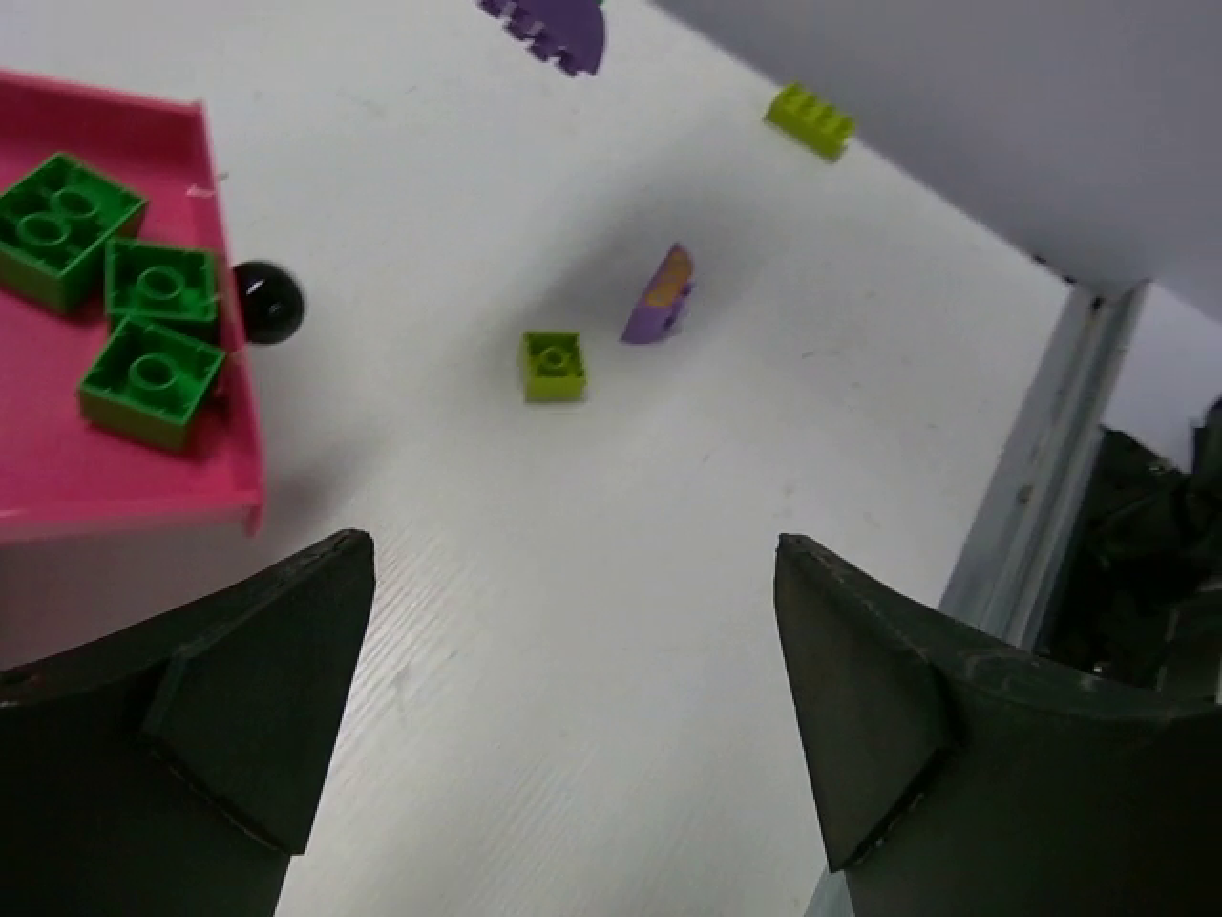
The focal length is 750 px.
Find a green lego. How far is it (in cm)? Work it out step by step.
Pixel: (146, 386)
Endpoints: (126, 437), (169, 329)
Span in the image = sqrt((169 - 126)^2 + (437 - 329)^2) = 116 px
Real span ≈ 3.7 cm
Depth = focal length * real span / span in the image = 750 * 3.7 / 116 = 23.9 cm
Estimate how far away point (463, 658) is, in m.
0.347
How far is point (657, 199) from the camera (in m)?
0.518
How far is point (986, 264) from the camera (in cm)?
57.8
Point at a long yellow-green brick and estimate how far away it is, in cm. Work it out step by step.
Pixel: (799, 113)
Endpoints: (778, 98), (844, 143)
Span in the image = sqrt((844 - 778)^2 + (143 - 98)^2) = 80 px
Real span ≈ 6.2 cm
Depth = focal length * real span / span in the image = 750 * 6.2 / 80 = 58.1 cm
